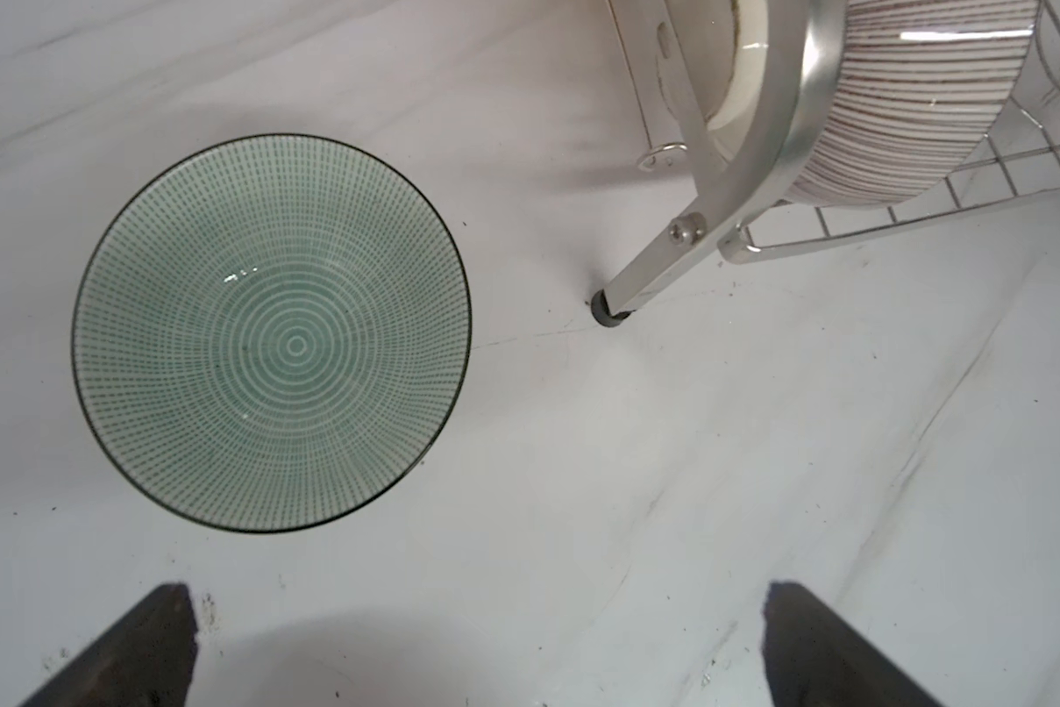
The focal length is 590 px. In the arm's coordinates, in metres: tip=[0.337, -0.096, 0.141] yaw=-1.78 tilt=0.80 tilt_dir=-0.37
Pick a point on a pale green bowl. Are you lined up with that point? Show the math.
Pale green bowl: at (272, 332)
Where the gripper would land if lowered vertically: (414, 552)
Error right in the image ≈ -0.055 m
Error up in the image ≈ 0.072 m
Image right, in the arm's axes = (cos(yaw), sin(yaw)) = (cos(-1.78), sin(-1.78)) = (-0.208, -0.978)
Image up, in the arm's axes = (-sin(yaw), cos(yaw)) = (0.978, -0.208)
Move = error right × image right + error up × image up = -0.055 × (-0.208, -0.978) + 0.072 × (0.978, -0.208) = (0.082, 0.039) m
New position = tip + move = (0.337, -0.096) + (0.082, 0.039) = (0.419, -0.057) m
Distance to move = √(0.082² + 0.039²) = 0.091 m
Lined up (within 0.02 m)? 0.091 ≥ 0.02, so no
